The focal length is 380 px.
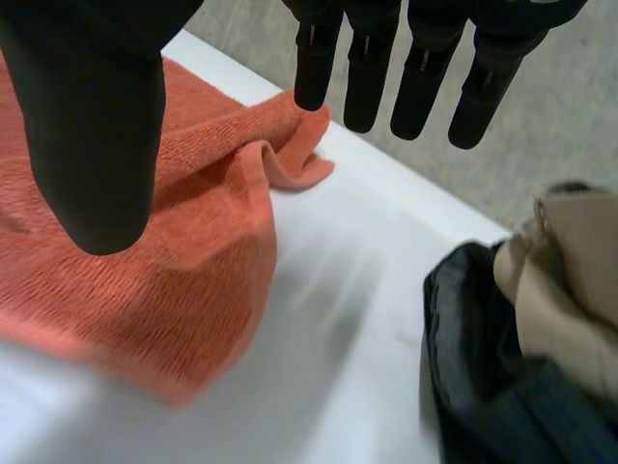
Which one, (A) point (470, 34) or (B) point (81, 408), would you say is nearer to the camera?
(B) point (81, 408)

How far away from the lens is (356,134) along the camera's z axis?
23.76 inches

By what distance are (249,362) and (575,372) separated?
0.150 m

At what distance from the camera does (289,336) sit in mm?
215

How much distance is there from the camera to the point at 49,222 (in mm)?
189

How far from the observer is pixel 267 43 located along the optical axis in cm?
59.9

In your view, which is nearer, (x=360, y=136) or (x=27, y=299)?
(x=27, y=299)

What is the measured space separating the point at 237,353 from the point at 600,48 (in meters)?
0.561

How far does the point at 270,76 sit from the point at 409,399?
54.2 cm

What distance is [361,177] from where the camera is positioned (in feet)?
1.518

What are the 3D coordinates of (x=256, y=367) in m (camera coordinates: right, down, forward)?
(-0.025, 0.069, 0.190)

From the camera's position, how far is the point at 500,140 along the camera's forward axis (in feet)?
1.777

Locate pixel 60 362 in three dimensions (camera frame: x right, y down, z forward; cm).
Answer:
(-9.8, 5.3, 15.0)

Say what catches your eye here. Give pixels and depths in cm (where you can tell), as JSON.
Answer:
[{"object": "dark garment", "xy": [501, 387]}, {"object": "beige cloth", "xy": [570, 279], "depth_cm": 20.1}]

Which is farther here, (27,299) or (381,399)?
(381,399)

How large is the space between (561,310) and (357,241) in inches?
6.82

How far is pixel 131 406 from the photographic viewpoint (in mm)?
150

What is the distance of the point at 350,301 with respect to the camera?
0.868 ft
